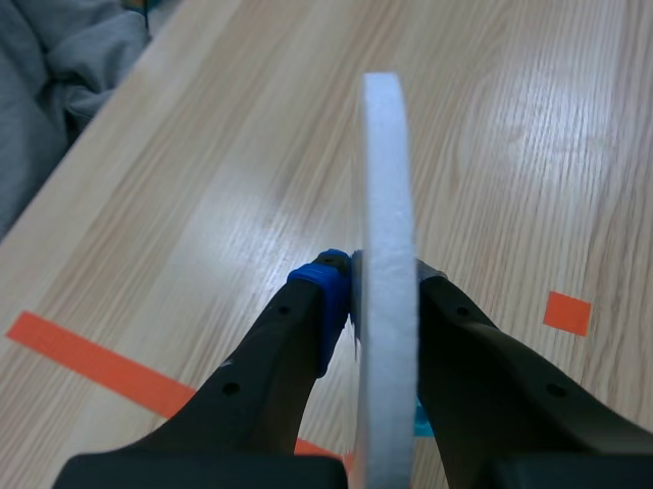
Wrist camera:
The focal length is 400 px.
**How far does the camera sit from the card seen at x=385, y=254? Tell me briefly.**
That's 6.5 centimetres.

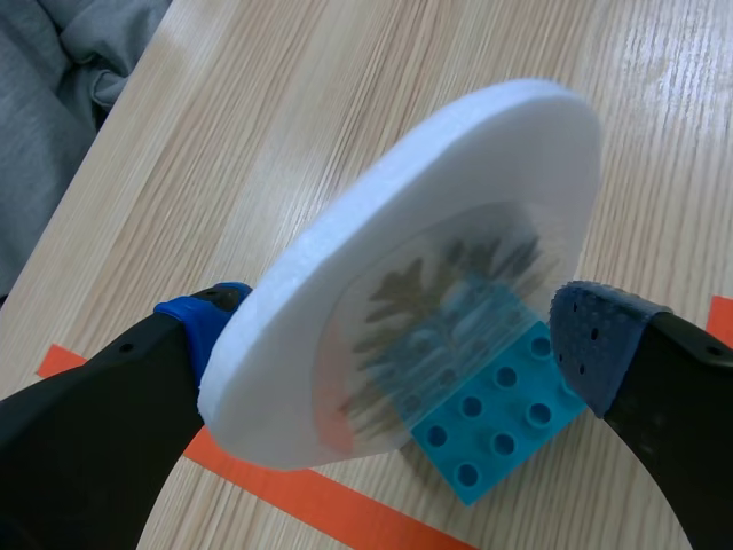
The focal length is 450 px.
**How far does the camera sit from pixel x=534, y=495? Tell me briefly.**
That's 16.3 centimetres.

